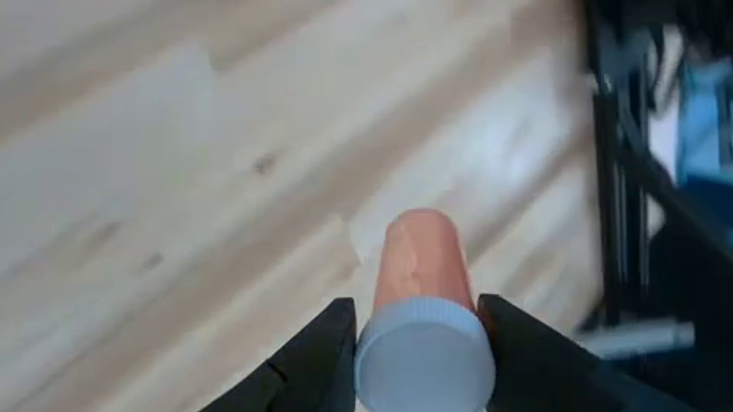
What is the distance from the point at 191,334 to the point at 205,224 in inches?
2.45

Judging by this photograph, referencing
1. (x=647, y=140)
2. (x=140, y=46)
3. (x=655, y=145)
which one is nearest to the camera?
(x=140, y=46)

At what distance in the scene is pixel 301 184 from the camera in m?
0.295

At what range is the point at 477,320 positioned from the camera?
9.2 cm

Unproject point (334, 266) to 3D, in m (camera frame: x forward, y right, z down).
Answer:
(0.329, -0.021, 0.039)

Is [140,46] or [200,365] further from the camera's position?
[200,365]

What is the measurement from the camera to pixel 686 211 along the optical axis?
0.490 m

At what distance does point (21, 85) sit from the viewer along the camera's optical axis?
0.196 metres

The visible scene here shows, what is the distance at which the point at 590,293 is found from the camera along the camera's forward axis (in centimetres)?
61.8

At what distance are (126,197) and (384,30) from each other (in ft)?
0.565

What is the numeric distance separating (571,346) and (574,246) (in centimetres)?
51.3

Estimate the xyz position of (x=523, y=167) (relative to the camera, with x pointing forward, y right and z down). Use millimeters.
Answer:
(444, 135, -33)

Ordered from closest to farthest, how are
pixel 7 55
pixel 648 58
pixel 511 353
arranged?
pixel 511 353 < pixel 7 55 < pixel 648 58

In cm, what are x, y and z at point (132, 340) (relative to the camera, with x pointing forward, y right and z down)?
(25.1, -11.8, 6.8)

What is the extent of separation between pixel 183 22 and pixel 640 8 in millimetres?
359

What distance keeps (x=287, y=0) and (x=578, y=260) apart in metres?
0.445

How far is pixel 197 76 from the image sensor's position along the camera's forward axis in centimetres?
24.0

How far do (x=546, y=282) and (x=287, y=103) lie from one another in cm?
37.1

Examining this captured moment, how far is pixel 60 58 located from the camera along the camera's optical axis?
202 millimetres

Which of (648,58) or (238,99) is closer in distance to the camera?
(238,99)

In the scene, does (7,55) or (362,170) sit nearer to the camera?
(7,55)

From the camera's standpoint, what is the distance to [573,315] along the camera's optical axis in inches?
23.82

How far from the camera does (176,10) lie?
22.7 cm
